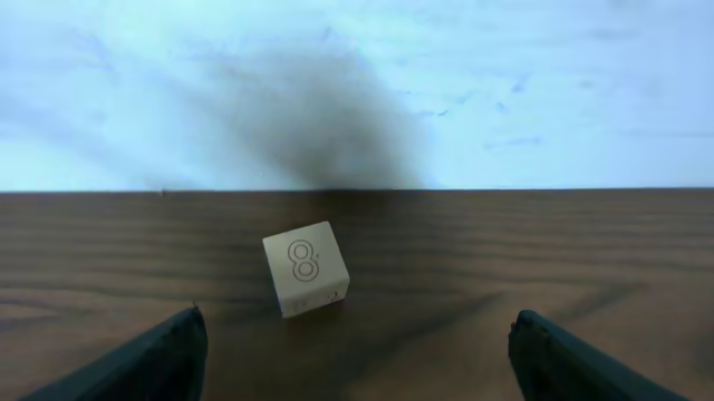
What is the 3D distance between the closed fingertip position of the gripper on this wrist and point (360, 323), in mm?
83

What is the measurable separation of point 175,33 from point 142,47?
0.014 meters

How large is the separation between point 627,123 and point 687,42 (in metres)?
0.045

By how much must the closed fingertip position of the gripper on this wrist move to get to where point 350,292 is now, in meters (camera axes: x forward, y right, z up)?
(0.087, -0.003, -0.012)

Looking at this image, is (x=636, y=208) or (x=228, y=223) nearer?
(x=228, y=223)

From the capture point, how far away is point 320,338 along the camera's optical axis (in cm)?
16.9

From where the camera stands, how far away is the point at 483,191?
8.92 inches

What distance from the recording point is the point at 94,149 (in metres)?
0.168

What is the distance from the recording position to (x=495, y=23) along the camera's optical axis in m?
0.133

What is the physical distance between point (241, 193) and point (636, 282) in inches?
9.12

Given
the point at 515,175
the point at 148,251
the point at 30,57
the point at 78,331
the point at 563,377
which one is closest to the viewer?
the point at 563,377

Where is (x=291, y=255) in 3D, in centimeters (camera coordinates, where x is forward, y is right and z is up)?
(15.5, -2.9, -2.3)

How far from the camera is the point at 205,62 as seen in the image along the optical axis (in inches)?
5.38

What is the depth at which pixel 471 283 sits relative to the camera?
19.3cm

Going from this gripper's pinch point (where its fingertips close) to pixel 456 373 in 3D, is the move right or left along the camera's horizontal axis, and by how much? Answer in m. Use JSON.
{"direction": "right", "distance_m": 0.046}

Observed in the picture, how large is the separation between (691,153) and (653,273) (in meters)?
0.077

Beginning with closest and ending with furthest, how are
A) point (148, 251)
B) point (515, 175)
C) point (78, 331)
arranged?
point (78, 331) → point (148, 251) → point (515, 175)

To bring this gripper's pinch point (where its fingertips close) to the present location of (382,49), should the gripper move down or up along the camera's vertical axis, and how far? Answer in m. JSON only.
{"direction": "up", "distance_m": 0.092}

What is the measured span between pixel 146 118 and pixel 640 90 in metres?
0.225

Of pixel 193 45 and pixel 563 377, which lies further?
pixel 193 45

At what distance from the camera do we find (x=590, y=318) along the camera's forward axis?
191mm

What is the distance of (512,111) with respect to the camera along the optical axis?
0.170m

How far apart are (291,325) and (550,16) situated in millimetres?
168

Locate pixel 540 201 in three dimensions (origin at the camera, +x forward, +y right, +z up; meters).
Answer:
(0.229, 0.115, 0.000)

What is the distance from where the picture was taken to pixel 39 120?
0.153 metres

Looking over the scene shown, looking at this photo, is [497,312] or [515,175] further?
[515,175]

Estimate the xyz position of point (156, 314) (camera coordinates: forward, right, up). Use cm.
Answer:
(16.6, -9.4, -5.3)
